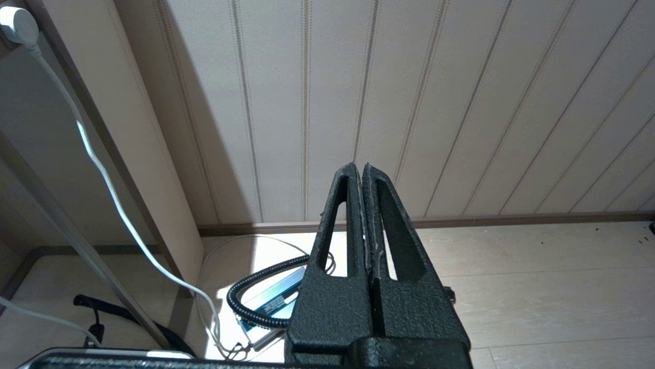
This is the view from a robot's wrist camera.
From where this photo was taken, how far away is the surface at column 555, row 18? Reply in plain English.
The distance from the camera to the surface at column 555, row 18 is 58.0 cm.
So how far away from us is the surface at column 346, row 20 in this picture? Reply in plain English.
The picture puts the surface at column 346, row 20 at a depth of 56.4 cm.
Tell me if the surface at column 18, row 259 is farther away than the surface at column 138, row 51.
Yes.
For the surface at column 556, row 34 and the surface at column 454, row 216, which is farther from the camera? Reply in plain English.
Between the surface at column 556, row 34 and the surface at column 454, row 216, the greater distance from the camera belongs to the surface at column 454, row 216.
Tell me if the surface at column 457, row 187 is nearer to the camera than 200 cm.
Yes.
what's the real distance the surface at column 454, row 216 to the surface at column 457, row 187
Reply in plain English.
The surface at column 454, row 216 and the surface at column 457, row 187 are 11.9 cm apart.
